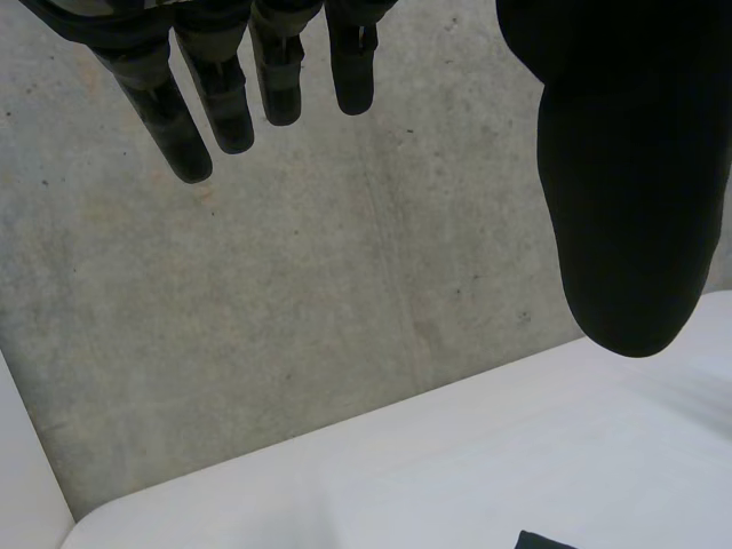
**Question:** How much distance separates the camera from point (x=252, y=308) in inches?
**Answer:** Looks like 27.0 inches.

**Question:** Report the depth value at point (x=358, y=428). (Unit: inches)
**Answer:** Estimated at 27.8 inches.

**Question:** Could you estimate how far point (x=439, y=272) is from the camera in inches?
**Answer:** Estimated at 29.4 inches.

